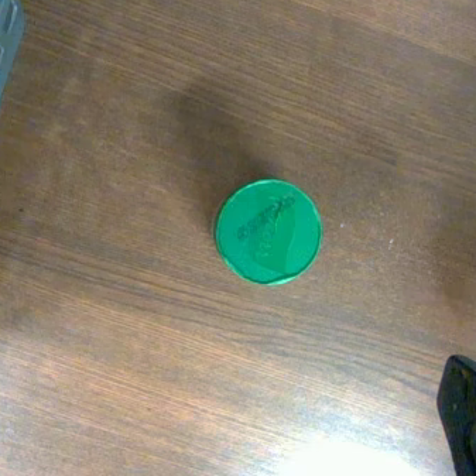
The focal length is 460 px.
**Question:** Left or right: which way must the jaws travel to line up with the green-lidded jar?
**Answer:** right

**Question:** What is the remaining forward travel for the fingers to reach the green-lidded jar?
**Answer:** 18.5 centimeters

